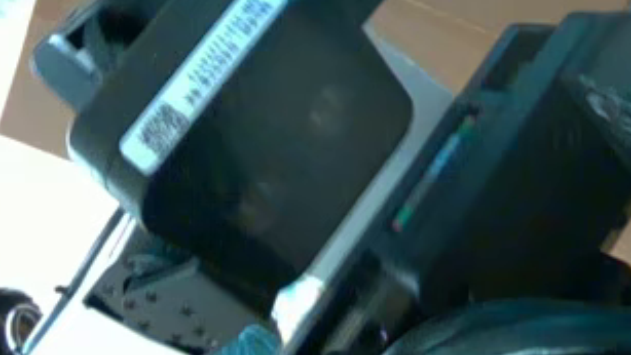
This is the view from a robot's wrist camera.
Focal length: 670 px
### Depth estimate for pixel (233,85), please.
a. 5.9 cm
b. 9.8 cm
b. 9.8 cm

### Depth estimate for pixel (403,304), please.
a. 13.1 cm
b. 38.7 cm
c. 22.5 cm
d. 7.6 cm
a. 13.1 cm

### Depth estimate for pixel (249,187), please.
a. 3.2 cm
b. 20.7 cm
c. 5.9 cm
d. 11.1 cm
d. 11.1 cm

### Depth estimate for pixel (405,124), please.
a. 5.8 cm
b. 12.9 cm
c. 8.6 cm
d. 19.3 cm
b. 12.9 cm

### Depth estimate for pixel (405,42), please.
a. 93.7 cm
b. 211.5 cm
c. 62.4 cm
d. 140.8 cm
a. 93.7 cm

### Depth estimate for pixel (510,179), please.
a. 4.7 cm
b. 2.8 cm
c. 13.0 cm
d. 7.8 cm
c. 13.0 cm

